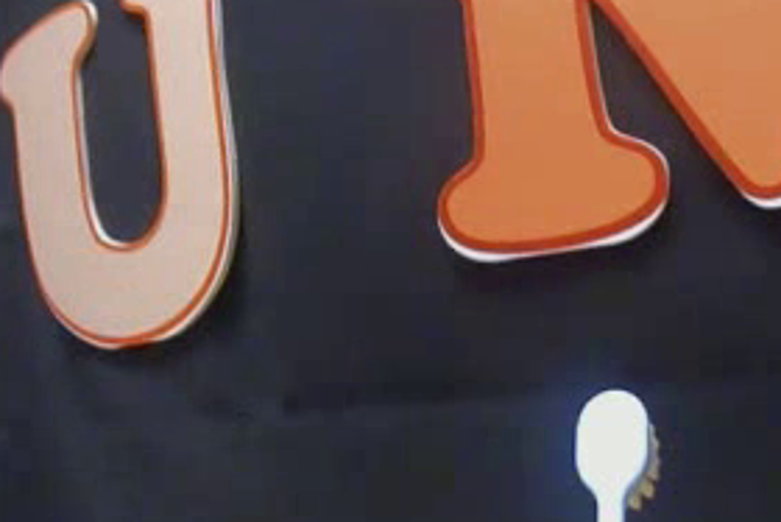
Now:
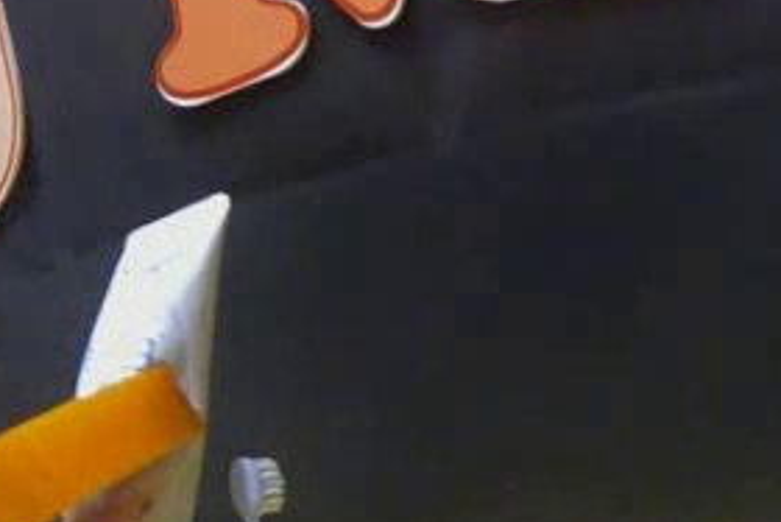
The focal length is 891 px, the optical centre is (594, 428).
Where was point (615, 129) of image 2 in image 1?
out of view
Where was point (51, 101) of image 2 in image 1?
[273, 204]
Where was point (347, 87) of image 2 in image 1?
[706, 276]
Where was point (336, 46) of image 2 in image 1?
[700, 217]
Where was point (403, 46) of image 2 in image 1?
out of view
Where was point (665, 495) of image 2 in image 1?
out of view
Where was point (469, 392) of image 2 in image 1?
out of view
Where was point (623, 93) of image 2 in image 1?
out of view
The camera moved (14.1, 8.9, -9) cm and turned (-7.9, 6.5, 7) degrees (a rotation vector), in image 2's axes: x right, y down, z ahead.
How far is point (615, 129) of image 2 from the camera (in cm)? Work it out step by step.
In image 1: out of view, so can't triangulate
Depth ≈ 45.5 cm
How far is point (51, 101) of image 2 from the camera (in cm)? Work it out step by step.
In image 1: (273, 204)
Lens distortion: too large to triangulate
Depth ≈ 51.2 cm
